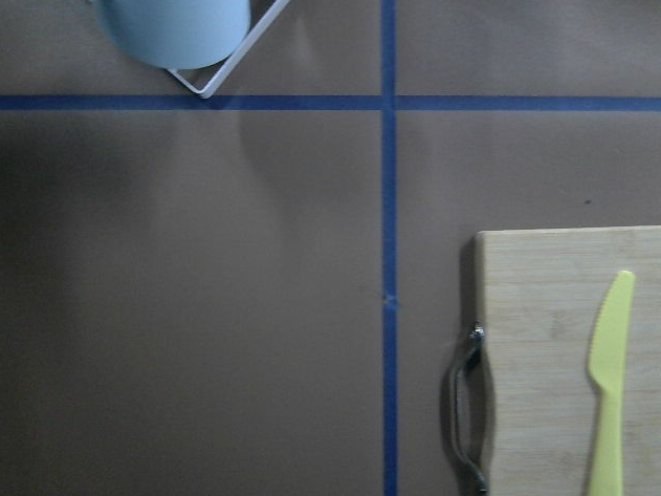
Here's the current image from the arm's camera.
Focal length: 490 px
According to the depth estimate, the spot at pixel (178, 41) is 0.219 m from the camera.
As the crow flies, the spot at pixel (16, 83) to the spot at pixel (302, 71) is 0.189 m.
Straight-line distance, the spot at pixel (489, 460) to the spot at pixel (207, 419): 0.190 m.
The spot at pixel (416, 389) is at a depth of 0.332 m.
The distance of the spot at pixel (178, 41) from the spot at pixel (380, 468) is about 0.287 m.
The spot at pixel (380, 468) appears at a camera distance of 0.333 m.
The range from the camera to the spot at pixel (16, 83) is 0.321 m.
